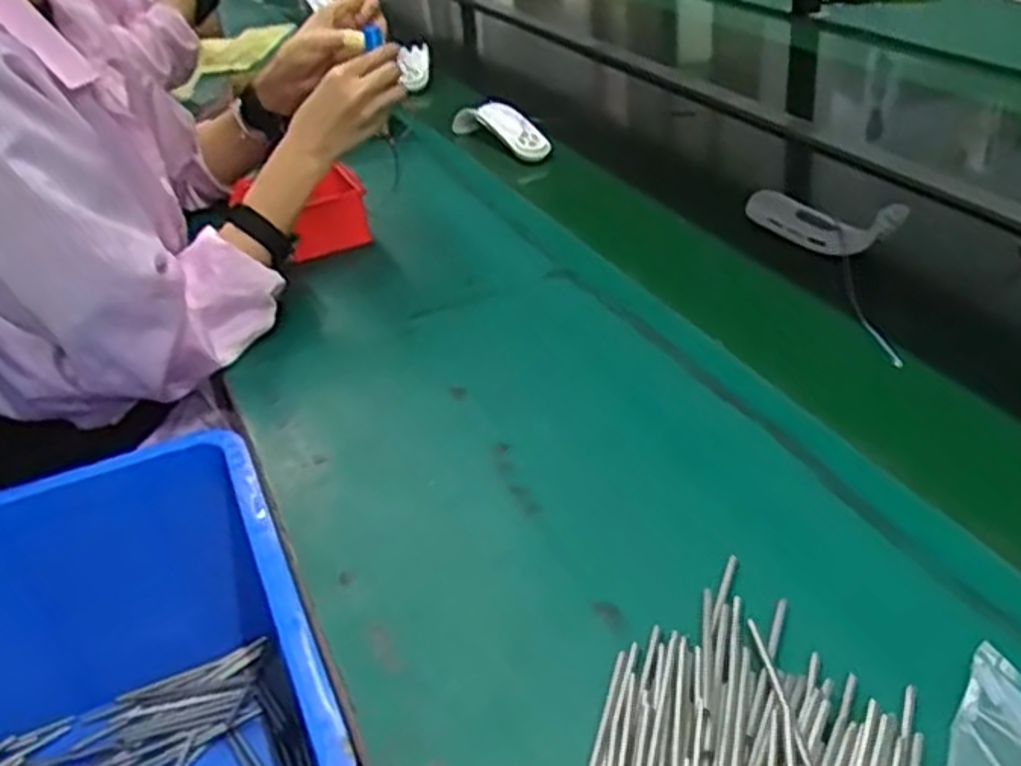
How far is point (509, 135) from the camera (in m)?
1.263
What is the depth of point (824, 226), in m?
0.934
